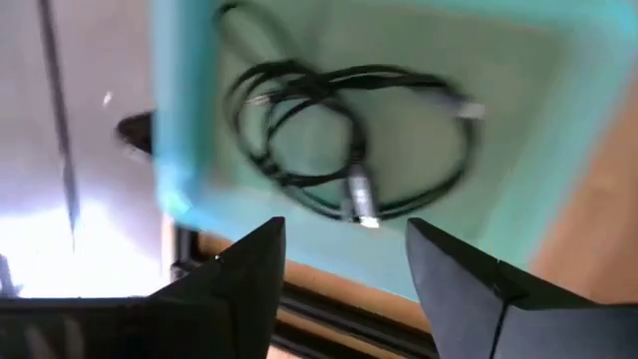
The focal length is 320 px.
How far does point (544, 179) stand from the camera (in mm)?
227

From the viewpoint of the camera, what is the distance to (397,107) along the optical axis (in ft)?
0.775

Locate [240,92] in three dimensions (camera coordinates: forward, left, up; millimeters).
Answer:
(266, 66, 75)

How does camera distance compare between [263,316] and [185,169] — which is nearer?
[263,316]

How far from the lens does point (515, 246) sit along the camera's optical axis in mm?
249

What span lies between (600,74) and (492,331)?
0.711 ft

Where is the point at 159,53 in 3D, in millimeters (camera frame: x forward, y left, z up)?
(215, 108, 87)

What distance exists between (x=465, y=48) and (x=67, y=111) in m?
0.390

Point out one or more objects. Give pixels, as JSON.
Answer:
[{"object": "coiled black USB cable", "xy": [349, 140]}]

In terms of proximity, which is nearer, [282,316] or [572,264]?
[572,264]

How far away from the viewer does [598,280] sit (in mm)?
239

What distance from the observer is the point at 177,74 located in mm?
227

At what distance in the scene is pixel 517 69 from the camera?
0.684 ft

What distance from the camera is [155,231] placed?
1.182ft

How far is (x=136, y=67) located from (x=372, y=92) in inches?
8.76

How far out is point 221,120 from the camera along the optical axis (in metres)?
0.279

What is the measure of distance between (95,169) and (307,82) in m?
0.278

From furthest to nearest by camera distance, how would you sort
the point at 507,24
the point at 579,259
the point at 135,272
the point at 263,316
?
1. the point at 135,272
2. the point at 579,259
3. the point at 507,24
4. the point at 263,316
